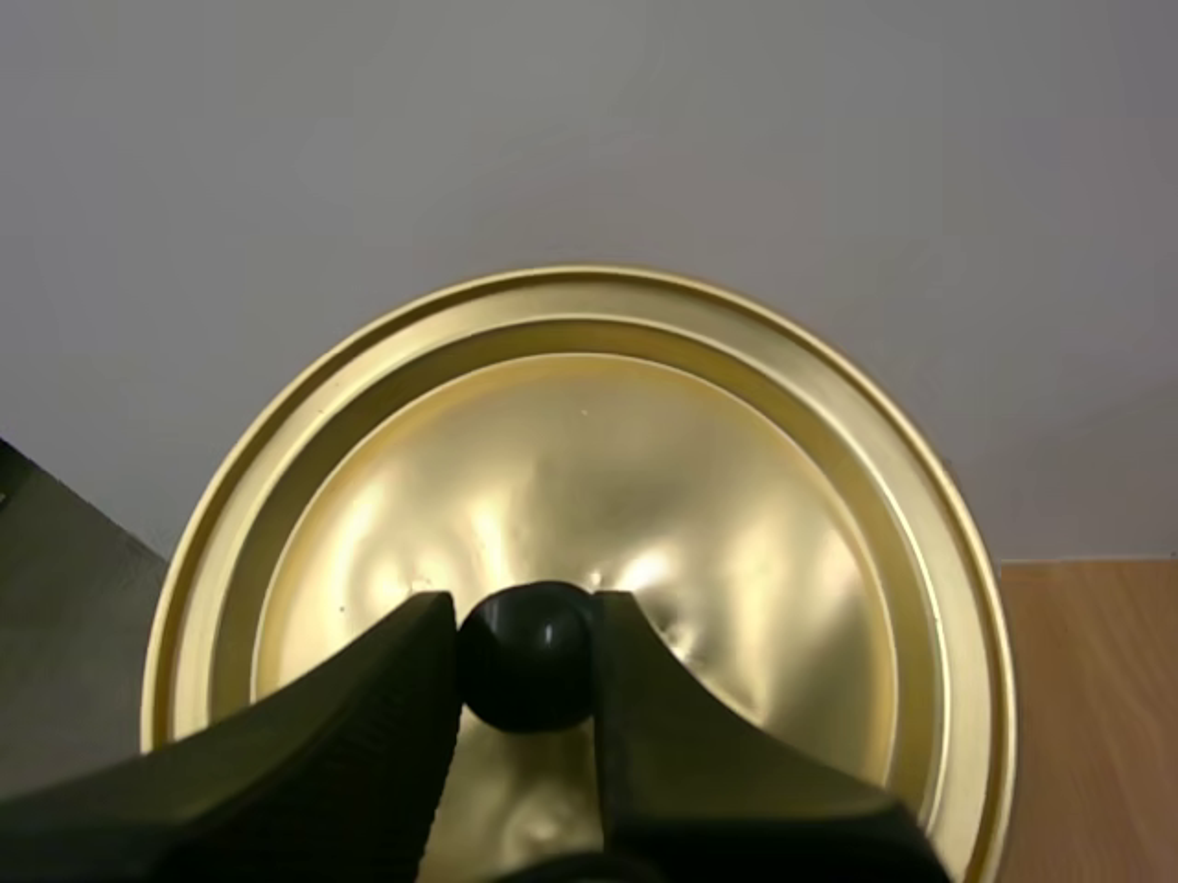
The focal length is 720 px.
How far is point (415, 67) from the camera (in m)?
0.210
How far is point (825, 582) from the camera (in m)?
0.140
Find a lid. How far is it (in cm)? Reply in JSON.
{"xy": [632, 431], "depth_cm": 15.1}
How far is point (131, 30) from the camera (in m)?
0.209
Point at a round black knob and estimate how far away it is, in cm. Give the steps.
Position in the image: (525, 657)
Endpoints: (525, 585), (525, 731)
Apparent span = 731 - 585 = 146 px
Actual span ~ 2.5 cm
Depth = focal length * actual span / apparent span = 720 * 2.5 / 146 = 12.3 cm
